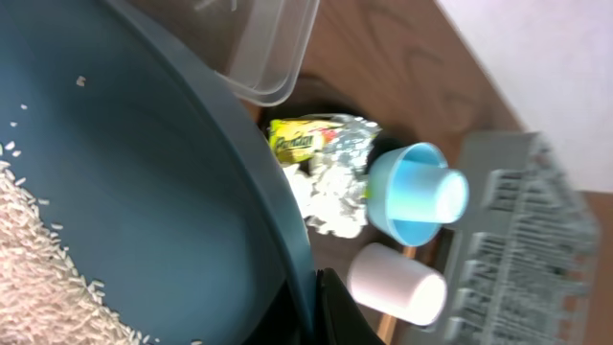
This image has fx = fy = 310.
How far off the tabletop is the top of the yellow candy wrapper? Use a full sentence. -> The top of the yellow candy wrapper is 3.4 centimeters above the tabletop.
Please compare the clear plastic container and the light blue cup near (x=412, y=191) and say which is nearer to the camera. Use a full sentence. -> Of the clear plastic container and the light blue cup near (x=412, y=191), the one in front from the camera's view is the clear plastic container.
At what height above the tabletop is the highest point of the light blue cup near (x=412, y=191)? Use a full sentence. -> Measured up from the tabletop, the highest point of the light blue cup near (x=412, y=191) is at 8.9 centimeters.
